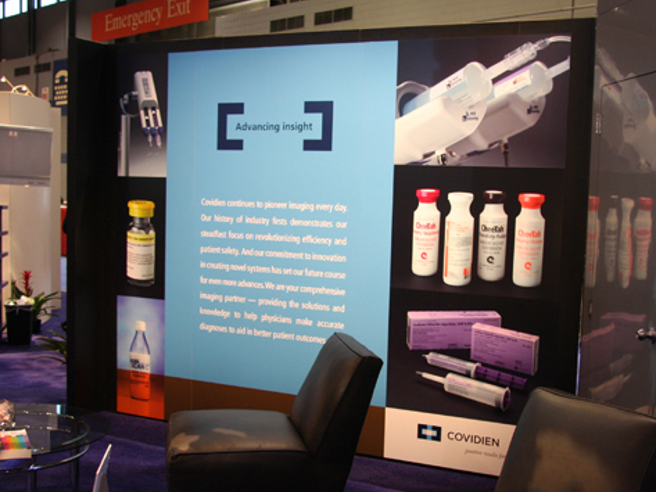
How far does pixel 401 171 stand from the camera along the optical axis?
3608mm

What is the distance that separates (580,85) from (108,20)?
17.9 ft

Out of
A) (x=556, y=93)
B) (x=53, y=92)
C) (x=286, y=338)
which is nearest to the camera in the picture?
(x=556, y=93)

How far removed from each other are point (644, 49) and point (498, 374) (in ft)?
5.51

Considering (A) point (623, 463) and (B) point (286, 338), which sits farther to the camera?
(B) point (286, 338)

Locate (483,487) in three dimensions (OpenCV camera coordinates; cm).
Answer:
(79, 123, 340)

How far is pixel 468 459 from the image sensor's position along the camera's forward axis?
351 cm

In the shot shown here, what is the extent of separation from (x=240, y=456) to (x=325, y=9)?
20.3ft

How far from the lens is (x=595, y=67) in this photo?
122 inches

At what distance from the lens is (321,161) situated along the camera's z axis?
381 centimetres

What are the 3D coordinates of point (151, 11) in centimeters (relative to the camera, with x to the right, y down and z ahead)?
(-166, -221, 669)

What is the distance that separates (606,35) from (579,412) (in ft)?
5.70

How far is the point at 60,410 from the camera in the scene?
135 inches

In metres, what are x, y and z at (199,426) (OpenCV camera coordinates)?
(-0.55, 0.77, 2.92)

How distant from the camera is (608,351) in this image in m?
2.86

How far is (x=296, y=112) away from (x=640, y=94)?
1862 mm

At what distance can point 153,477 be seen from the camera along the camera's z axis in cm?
345

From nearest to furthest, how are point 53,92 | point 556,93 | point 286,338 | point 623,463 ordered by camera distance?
point 623,463, point 556,93, point 286,338, point 53,92

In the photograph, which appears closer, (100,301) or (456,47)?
(456,47)

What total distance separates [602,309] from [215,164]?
2317 mm

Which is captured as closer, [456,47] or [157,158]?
[456,47]

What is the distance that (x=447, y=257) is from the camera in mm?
3509

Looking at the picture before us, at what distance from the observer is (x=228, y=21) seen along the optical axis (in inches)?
354
